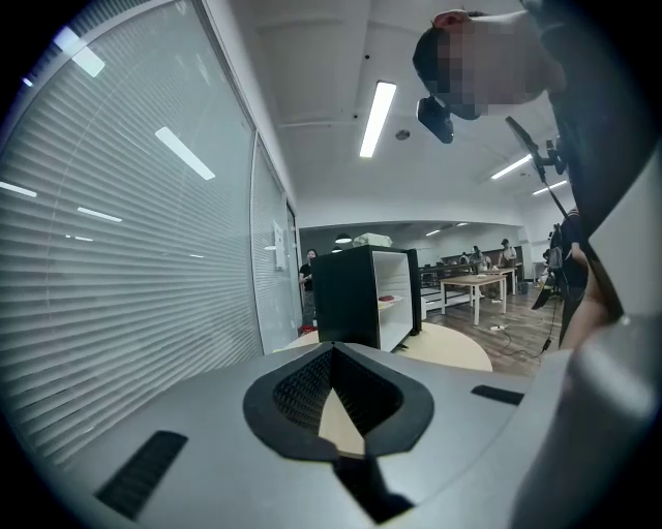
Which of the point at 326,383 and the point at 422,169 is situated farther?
the point at 422,169

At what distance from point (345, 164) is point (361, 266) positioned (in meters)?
3.402

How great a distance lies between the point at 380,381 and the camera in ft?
0.208

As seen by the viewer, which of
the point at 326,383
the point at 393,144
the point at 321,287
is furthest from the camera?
the point at 393,144

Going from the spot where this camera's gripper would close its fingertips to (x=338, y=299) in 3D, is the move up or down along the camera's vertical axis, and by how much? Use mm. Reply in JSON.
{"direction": "down", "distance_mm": 85}

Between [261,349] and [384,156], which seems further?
[384,156]

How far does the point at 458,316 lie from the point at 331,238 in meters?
3.367

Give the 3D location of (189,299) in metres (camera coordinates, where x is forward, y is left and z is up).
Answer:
(0.429, 0.483, -0.114)

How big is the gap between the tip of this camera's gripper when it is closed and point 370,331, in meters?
0.489

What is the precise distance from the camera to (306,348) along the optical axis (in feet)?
0.315

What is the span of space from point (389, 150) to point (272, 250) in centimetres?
319.0

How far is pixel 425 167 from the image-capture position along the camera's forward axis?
312.5 cm

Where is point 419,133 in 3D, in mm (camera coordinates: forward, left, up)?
(2254, -1731, 2577)

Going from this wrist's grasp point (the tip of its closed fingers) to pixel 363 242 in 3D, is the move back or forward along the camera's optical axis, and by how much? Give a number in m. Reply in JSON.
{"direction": "forward", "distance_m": 0.561}

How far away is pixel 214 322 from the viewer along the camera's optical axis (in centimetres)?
53.7

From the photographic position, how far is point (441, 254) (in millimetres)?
4097

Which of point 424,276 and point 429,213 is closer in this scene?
point 429,213

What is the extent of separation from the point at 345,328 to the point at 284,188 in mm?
2111

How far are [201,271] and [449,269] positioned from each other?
498.7 centimetres

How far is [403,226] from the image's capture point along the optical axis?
13.186 ft

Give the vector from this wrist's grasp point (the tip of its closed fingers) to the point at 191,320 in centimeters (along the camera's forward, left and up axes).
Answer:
(30.9, 48.2, -13.5)

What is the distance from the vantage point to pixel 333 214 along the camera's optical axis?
3168mm

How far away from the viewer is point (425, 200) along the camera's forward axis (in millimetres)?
3201

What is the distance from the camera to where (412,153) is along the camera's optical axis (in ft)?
9.119

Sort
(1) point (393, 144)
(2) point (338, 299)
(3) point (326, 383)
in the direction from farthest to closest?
(1) point (393, 144) > (2) point (338, 299) > (3) point (326, 383)

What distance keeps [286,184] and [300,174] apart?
3.955 feet

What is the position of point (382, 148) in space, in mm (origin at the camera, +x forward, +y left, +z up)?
(2691, -1070, 2432)
